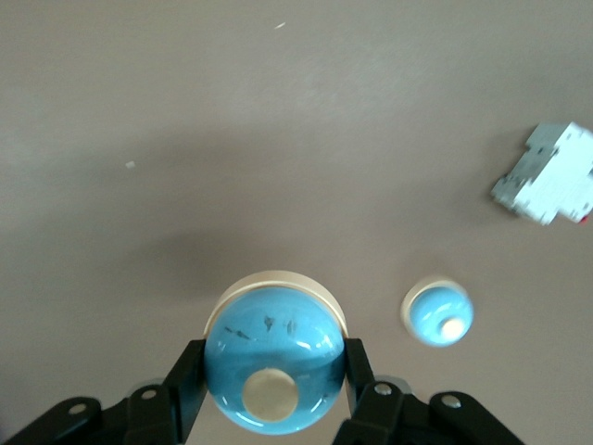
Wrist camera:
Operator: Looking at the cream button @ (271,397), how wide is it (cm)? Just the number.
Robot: 1.9
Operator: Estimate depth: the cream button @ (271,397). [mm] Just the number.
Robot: 124
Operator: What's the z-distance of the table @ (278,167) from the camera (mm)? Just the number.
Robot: 312
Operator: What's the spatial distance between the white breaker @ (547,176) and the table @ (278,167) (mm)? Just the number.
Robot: 226
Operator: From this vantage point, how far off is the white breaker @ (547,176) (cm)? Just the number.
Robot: 29.7
